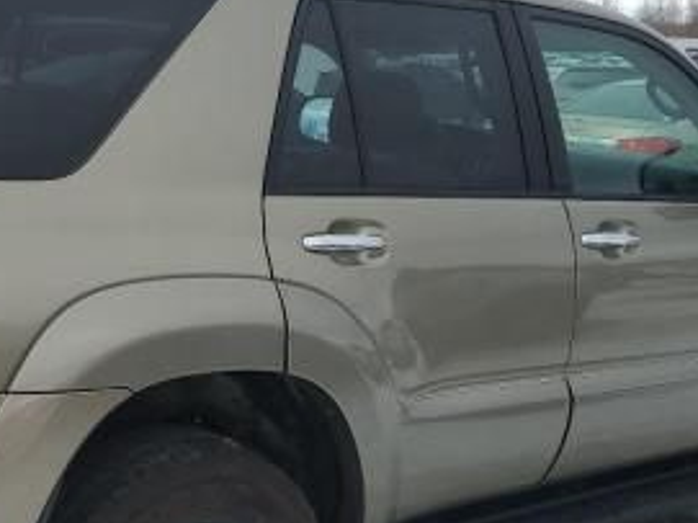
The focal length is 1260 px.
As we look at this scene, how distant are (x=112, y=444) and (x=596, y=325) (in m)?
1.46

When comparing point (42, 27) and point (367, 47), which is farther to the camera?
point (367, 47)

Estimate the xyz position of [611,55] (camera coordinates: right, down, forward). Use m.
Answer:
(0.75, -0.59, 3.77)

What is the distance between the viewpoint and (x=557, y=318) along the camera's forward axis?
330cm

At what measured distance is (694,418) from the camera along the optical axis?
3.84 meters

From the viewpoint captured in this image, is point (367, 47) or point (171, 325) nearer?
point (171, 325)

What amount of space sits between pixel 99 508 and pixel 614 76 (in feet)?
6.93

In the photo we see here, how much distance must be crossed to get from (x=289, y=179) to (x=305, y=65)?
0.97ft

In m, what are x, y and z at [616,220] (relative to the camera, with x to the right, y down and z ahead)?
(0.71, -0.11, 3.49)

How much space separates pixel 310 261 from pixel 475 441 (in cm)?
73

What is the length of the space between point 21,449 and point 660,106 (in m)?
2.37

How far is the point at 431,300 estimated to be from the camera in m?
2.98

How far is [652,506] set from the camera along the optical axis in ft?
12.0

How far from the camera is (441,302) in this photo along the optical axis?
3.00 metres

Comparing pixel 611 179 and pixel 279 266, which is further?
pixel 611 179

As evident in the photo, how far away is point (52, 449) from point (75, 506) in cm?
18

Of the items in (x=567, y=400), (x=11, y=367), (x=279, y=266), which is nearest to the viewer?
(x=11, y=367)

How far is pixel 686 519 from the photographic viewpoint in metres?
4.79

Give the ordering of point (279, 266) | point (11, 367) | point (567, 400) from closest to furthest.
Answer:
1. point (11, 367)
2. point (279, 266)
3. point (567, 400)

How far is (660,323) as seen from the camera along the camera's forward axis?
11.9 feet

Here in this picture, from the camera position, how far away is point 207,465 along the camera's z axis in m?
2.59

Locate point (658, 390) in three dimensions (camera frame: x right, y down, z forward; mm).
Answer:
(871, 369, 3664)

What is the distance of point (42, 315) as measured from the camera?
2.29m
